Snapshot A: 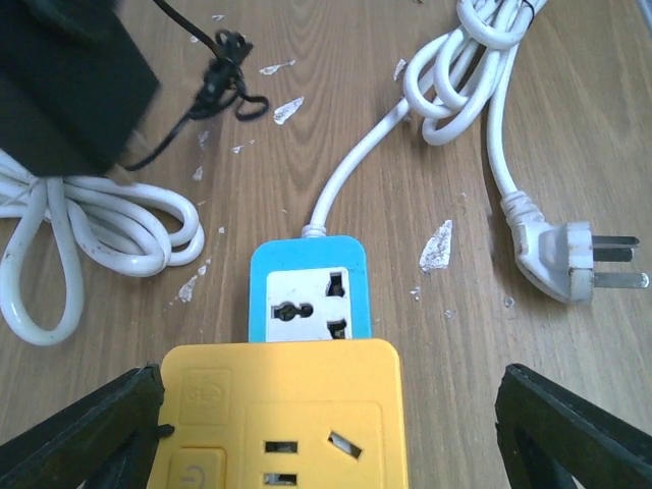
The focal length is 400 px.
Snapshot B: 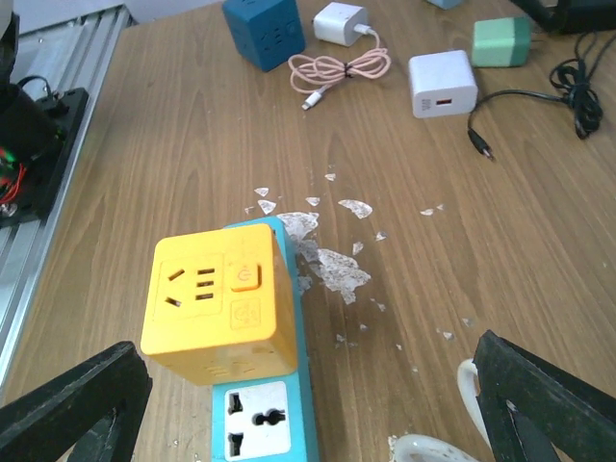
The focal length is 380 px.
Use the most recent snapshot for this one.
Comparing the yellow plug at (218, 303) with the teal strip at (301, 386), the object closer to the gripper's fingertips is the yellow plug.
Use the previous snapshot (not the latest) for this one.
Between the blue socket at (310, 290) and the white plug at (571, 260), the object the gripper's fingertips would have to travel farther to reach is the white plug.
